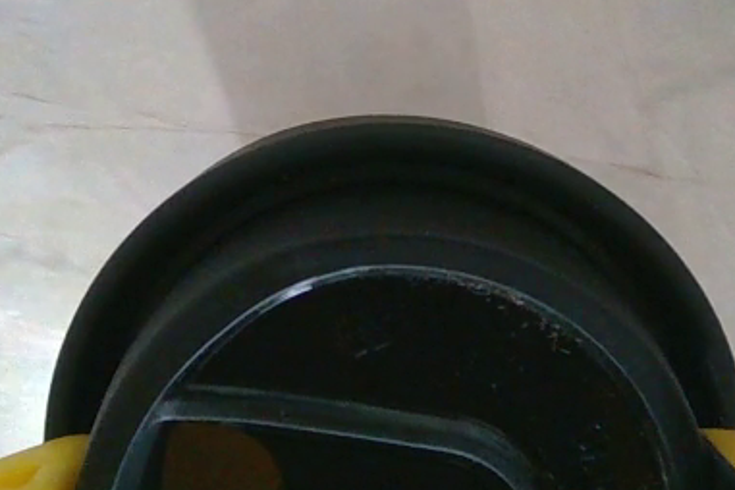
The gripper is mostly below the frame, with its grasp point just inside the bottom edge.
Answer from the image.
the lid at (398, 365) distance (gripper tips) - 0.8 inches
